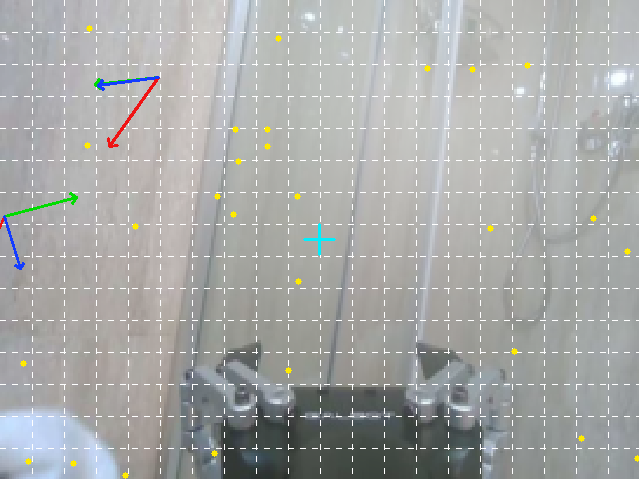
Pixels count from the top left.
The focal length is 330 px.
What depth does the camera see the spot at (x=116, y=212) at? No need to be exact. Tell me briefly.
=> 576 millimeters from the camera.
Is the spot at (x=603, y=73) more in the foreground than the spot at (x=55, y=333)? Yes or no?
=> No
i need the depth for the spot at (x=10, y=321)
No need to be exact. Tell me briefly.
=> Approximately 497 millimeters.
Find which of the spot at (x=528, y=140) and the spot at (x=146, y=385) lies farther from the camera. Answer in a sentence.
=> The spot at (x=528, y=140) is deeper.
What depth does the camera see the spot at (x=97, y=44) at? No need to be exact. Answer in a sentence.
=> It's roughly 533 millimeters from the lens.
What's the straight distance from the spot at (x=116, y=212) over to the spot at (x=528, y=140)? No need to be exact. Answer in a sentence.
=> I'd say 1119 millimeters.
